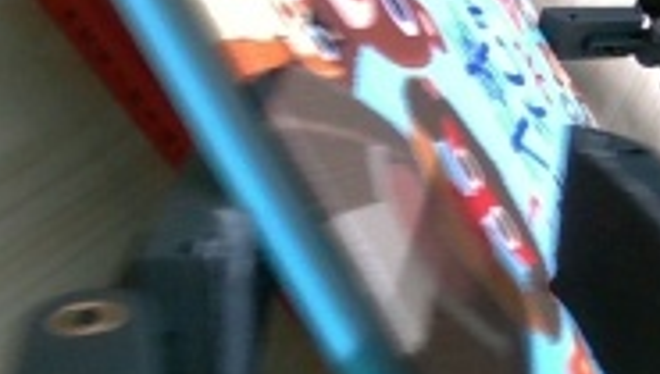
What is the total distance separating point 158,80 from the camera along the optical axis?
182 mm

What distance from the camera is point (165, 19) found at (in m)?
0.076

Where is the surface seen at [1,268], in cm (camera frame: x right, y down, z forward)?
(-6.3, 1.5, 15.1)

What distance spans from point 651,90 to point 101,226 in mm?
403

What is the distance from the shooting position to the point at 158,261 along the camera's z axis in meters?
0.072

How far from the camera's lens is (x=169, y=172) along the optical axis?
0.618ft

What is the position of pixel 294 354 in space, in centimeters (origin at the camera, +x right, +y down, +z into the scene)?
(-0.9, 4.1, 19.5)

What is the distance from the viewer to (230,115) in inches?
2.98

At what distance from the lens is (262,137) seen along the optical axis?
7.5 cm

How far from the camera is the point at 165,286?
73mm

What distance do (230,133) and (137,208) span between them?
0.108 metres

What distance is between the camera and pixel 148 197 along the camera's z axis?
181 mm

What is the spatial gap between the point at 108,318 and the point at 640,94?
1.473 ft

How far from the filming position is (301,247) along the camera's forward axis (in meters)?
0.075

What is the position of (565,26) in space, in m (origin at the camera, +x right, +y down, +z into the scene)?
(0.090, -0.062, 0.292)

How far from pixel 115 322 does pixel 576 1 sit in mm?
420

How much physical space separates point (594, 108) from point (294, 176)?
1.164 ft
